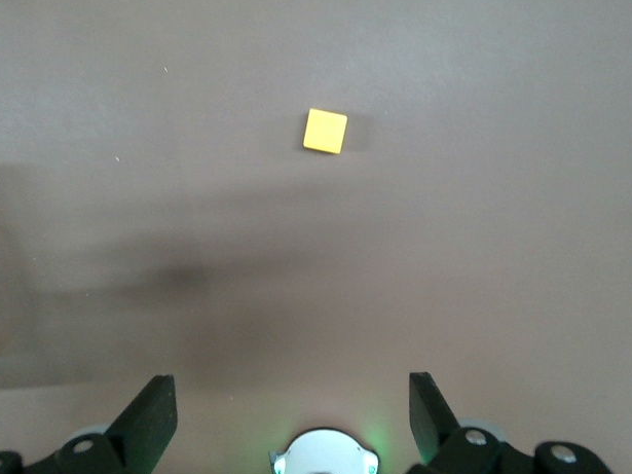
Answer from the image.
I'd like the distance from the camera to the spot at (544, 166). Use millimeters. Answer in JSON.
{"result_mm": 568}
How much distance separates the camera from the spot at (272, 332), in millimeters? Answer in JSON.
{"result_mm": 666}
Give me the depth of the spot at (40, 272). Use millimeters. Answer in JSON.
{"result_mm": 659}
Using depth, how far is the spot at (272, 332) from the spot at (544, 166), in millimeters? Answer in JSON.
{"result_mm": 490}
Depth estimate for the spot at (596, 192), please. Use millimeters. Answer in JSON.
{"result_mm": 574}
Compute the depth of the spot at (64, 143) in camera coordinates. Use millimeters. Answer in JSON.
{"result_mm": 597}
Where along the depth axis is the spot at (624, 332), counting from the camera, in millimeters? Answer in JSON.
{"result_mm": 631}
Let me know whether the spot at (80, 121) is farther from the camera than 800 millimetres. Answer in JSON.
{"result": false}
